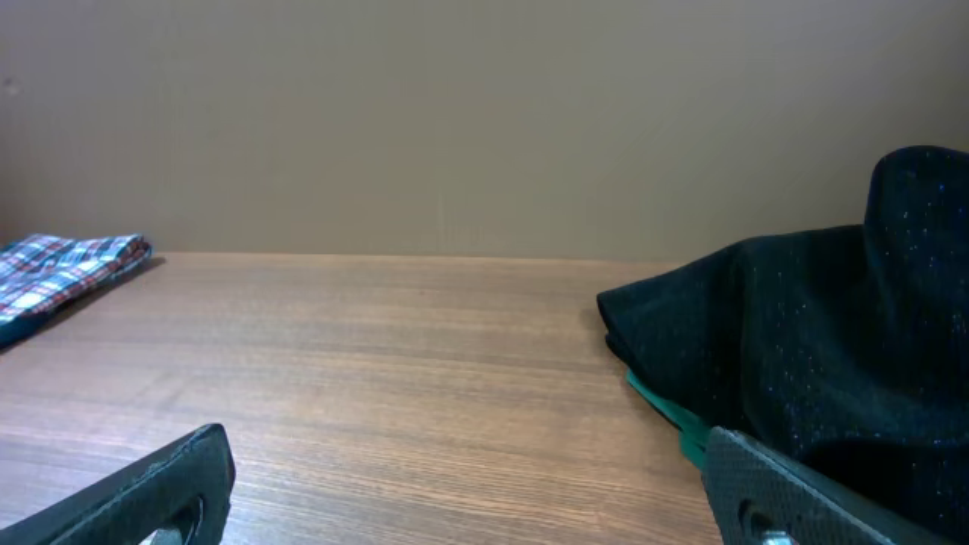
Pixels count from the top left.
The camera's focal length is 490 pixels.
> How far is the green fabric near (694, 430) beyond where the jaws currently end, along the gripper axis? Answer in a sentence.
The green fabric near (694, 430) lies ahead of the gripper tips, along the gripper axis, by 19 centimeters.
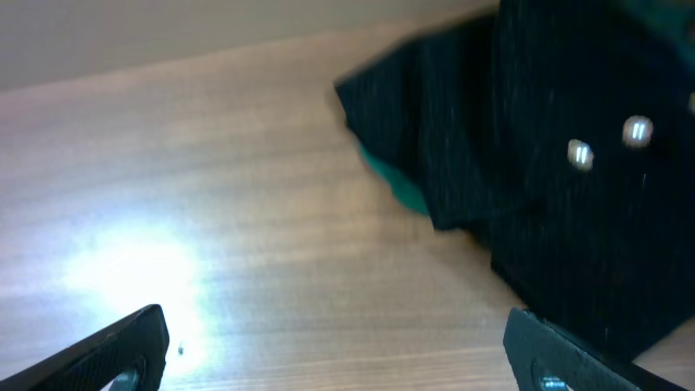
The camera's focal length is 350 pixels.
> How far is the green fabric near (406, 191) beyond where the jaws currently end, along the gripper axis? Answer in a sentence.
The green fabric near (406, 191) lies ahead of the gripper tips, along the gripper axis, by 34 centimeters.
